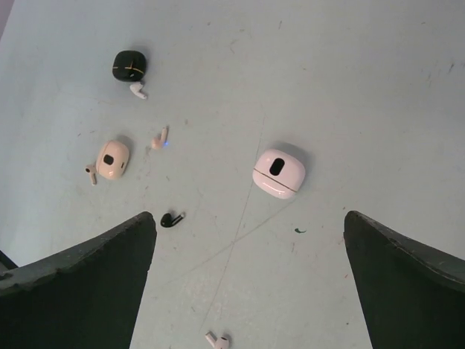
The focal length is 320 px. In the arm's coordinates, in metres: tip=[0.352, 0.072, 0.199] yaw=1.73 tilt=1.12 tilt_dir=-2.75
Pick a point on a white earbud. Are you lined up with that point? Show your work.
White earbud: at (219, 343)
Spot straight below the gripper: (333, 228)
Offset right in the image ≈ -0.132 m
Offset up in the image ≈ -0.125 m
Image right, in the arm's axes = (cos(yaw), sin(yaw)) = (cos(1.73), sin(1.73)) = (-0.159, 0.987)
Image up, in the arm's axes = (-sin(yaw), cos(yaw)) = (-0.987, -0.159)
Move = offset right × image right + offset up × image up = -0.132 × (-0.159, 0.987) + (-0.125) × (-0.987, -0.159) = (0.144, -0.110) m
Target = tip + move = (0.352, 0.072) + (0.144, -0.110) = (0.496, -0.038) m
Length of the move = √(0.144² + (-0.110)²) = 0.181 m
Lined up (within 0.02 m)? 0.181 ≥ 0.02, so no
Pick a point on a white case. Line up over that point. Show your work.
White case: at (277, 173)
Spot straight below the gripper: (333, 228)
Offset right in the image ≈ -0.049 m
Offset up in the image ≈ 0.056 m
Image right, in the arm's axes = (cos(yaw), sin(yaw)) = (cos(1.73), sin(1.73)) = (-0.159, 0.987)
Image up, in the arm's axes = (-sin(yaw), cos(yaw)) = (-0.987, -0.159)
Move = offset right × image right + offset up × image up = -0.049 × (-0.159, 0.987) + 0.056 × (-0.987, -0.159) = (-0.047, -0.057) m
Target = tip + move = (0.352, 0.072) + (-0.047, -0.057) = (0.305, 0.015) m
Length of the move = √((-0.047)² + (-0.057)²) = 0.074 m
Lined up before moving (within 0.02 m)? 0.074 ≥ 0.02, so no
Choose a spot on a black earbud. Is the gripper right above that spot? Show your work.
Black earbud: at (170, 219)
Spot straight below the gripper: (333, 228)
Offset right in the image ≈ -0.200 m
Offset up in the image ≈ 0.014 m
Image right, in the arm's axes = (cos(yaw), sin(yaw)) = (cos(1.73), sin(1.73)) = (-0.159, 0.987)
Image up, in the arm's axes = (-sin(yaw), cos(yaw)) = (-0.987, -0.159)
Move = offset right × image right + offset up × image up = -0.200 × (-0.159, 0.987) + 0.014 × (-0.987, -0.159) = (0.018, -0.200) m
Target = tip + move = (0.352, 0.072) + (0.018, -0.200) = (0.370, -0.128) m
Length of the move = √(0.018² + (-0.200)²) = 0.201 m
Lined up (within 0.02 m)? 0.201 ≥ 0.02, so no
